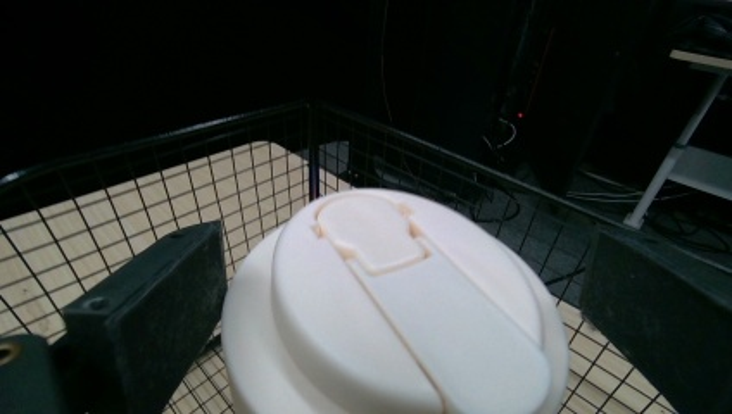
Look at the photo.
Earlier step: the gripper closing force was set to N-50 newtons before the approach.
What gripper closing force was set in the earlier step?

N-50 newtons.

Which sits closer to the camera, the lid located at x=406, y=302 or point x=282, y=154, in this frame?

lid located at x=406, y=302

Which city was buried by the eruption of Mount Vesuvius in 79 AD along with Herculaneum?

The city of Pompeii was buried by that eruption.

Taking depth into account, what's the distance between point x=475, y=121 and point x=204, y=238 in cm? No need to be exact.

153

Which one's nearer, point x=304, y=275 or point x=154, y=192?

point x=304, y=275

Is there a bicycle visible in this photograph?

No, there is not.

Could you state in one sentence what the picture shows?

The picture shows a white lidded object between the dark fingers of a gripper at a black wire basket.

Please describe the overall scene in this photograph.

A white, rounded object with a lid-like top is positioned between two dark gripper fingers, above or within a black wire basket. A pale wood-grained surface is visible through the mesh. The background is mostly dark, with some cables and part of a light-coloured stand at the right.

